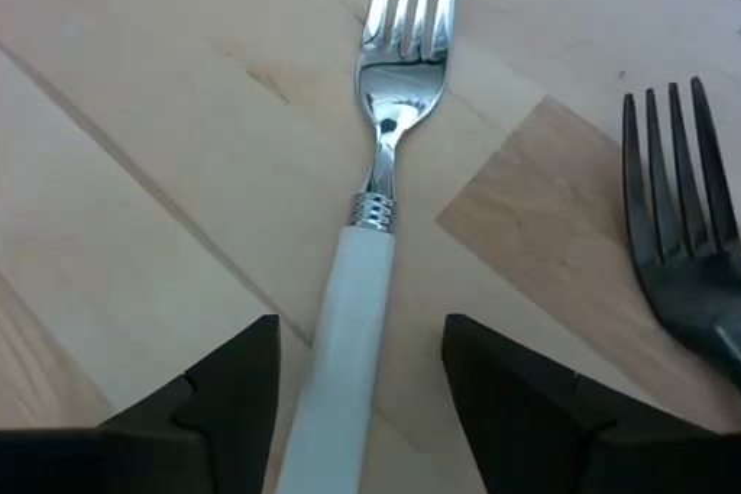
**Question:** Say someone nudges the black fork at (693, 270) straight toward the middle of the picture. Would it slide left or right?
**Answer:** left

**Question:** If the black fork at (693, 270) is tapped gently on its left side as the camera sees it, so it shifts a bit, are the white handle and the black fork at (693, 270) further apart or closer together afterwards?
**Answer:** further apart

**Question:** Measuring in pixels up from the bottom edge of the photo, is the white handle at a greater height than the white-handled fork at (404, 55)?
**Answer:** no

